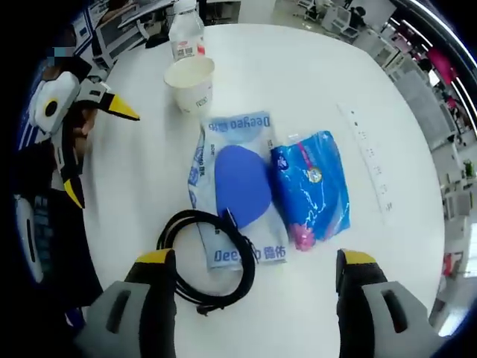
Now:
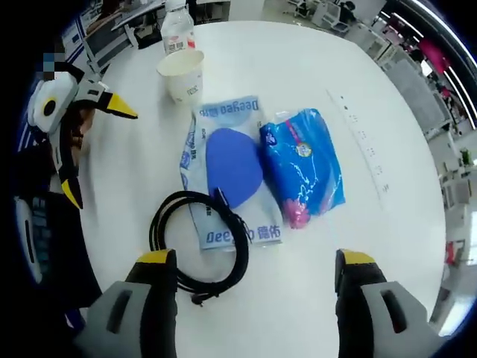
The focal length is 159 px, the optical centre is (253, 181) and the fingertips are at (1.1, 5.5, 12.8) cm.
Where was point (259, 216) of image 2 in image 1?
[266, 238]
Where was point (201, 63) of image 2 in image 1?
[211, 73]
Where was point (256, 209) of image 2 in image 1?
[264, 231]
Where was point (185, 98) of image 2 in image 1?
[193, 110]
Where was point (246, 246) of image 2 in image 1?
[252, 265]
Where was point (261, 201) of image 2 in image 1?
[268, 223]
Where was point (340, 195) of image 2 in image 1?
[346, 221]
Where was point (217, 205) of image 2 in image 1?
[226, 226]
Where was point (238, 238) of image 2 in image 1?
[245, 257]
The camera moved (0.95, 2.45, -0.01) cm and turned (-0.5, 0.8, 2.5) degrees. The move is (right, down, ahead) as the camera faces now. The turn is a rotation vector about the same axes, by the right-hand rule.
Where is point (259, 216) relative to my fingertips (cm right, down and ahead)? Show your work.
In image 1: (266, 238)
Lens distortion: too large to triangulate
Depth by eye ≈ 18.9 cm
Right of the camera = (x − centre x) × depth ÷ focal length = (259 − 253) × 18.9 ÷ 159 = 0.7 cm
Down from the camera = (y − centre y) × depth ÷ focal length = (216 − 181) × 18.9 ÷ 159 = 4.2 cm
From the fingertips = (right, down, depth) − fingertips = (0.7, 4.2, 18.9) − (1.1, 5.5, 12.8) = (-0.4, -1.3, 6.1) cm
Between the fingers? no
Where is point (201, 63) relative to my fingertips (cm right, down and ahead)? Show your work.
In image 1: (211, 73)
Lens distortion: too large to triangulate
Depth by eye ≈ 15.8 cm
Right of the camera ≈ -6.9 cm
Down from the camera ≈ -15.7 cm
From the fingertips = (right, down, depth) − fingertips = (-6.9, -15.7, 15.8) − (1.1, 5.5, 12.8) = (-8.0, -21.2, 3.0) cm
Between the fingers? no
